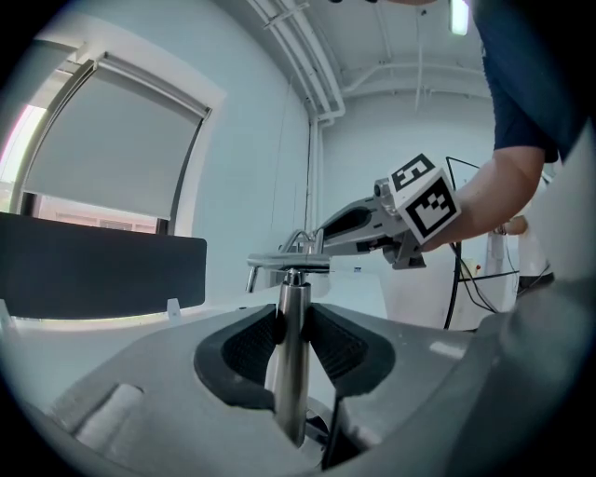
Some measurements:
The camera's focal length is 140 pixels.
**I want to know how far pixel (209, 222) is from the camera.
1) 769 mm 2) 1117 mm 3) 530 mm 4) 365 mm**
3

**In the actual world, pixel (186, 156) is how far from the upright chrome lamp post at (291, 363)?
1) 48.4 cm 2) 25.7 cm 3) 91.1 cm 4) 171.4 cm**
3

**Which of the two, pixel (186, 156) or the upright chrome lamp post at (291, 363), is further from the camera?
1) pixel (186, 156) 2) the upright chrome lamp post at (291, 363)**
1

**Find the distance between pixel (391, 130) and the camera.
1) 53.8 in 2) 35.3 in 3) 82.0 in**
1

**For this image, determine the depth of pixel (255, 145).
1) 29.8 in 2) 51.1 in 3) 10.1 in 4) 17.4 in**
1

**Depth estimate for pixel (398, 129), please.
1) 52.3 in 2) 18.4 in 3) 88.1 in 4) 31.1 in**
1

